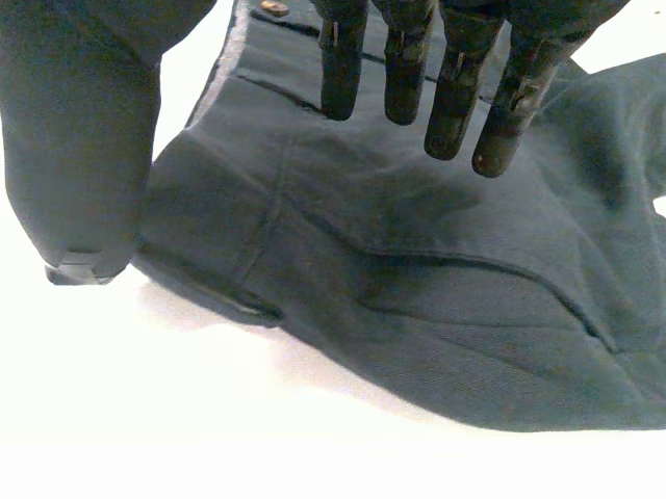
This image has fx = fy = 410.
Guess how far the surface at <292, 423> is from the lens. (Unit: cm)
22.1 centimeters
